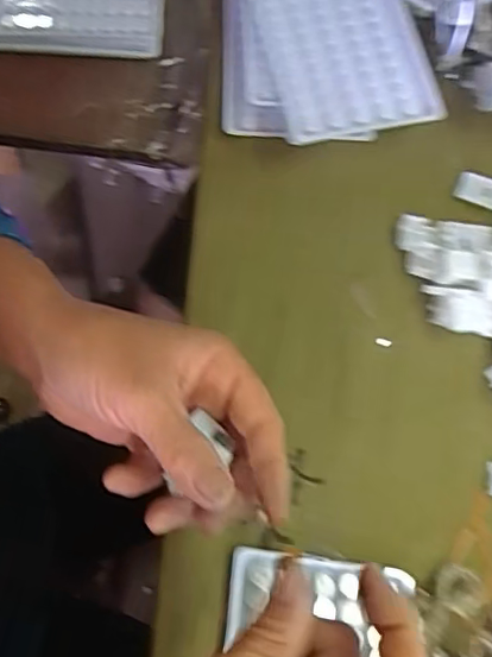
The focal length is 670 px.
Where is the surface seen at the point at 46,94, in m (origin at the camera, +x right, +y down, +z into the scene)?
(-0.145, -0.170, 0.480)

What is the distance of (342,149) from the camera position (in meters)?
0.44

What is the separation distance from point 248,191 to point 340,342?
107 millimetres

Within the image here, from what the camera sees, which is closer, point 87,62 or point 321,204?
point 321,204

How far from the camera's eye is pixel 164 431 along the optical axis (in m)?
0.27

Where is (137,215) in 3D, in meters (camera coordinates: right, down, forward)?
(-0.206, -0.211, 1.247)

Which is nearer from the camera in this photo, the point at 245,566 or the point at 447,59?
the point at 245,566

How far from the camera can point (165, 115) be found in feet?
1.58

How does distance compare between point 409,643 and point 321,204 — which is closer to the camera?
point 409,643

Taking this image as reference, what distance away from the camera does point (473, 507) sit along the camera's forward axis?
38.7cm

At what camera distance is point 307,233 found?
0.42 meters

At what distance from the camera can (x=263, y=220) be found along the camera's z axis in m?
0.41

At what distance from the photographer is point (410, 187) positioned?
442 mm

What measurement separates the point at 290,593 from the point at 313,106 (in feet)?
0.95

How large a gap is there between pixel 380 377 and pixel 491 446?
0.236 feet

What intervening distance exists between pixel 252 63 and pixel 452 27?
0.14 metres

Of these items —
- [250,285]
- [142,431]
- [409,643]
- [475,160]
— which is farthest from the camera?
[475,160]

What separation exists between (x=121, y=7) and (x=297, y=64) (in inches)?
5.67

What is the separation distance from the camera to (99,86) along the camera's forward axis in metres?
0.48

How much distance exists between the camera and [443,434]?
39.9 cm

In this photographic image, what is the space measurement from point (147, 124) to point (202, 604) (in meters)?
0.32

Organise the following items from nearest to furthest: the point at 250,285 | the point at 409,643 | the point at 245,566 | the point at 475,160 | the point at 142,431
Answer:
the point at 409,643 → the point at 142,431 → the point at 245,566 → the point at 250,285 → the point at 475,160

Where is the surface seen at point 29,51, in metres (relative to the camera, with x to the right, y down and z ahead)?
(-0.157, -0.200, 0.476)
